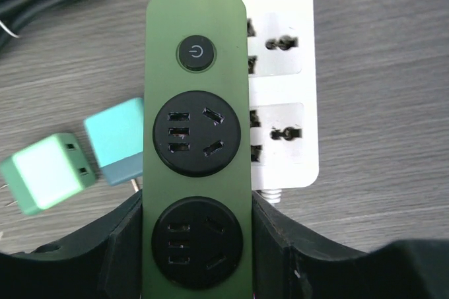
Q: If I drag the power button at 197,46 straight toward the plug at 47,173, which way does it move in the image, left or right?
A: left
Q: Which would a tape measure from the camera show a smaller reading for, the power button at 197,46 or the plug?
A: the power button
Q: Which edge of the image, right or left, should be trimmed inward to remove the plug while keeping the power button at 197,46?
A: left
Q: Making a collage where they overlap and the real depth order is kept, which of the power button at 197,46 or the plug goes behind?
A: the plug
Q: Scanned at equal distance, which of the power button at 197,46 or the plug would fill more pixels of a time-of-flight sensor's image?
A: the plug
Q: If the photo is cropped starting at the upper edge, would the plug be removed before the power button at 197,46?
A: no
